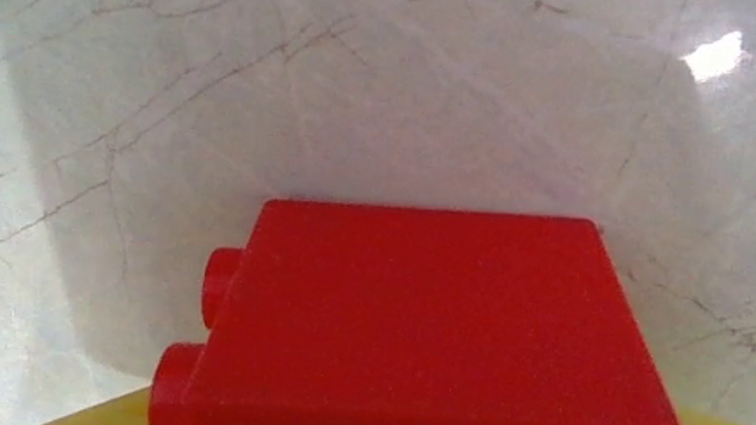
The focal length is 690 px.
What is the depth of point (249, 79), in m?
0.074
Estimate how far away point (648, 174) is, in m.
0.075
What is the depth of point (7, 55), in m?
0.075
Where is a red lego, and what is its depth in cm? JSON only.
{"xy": [419, 387], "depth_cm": 5.4}
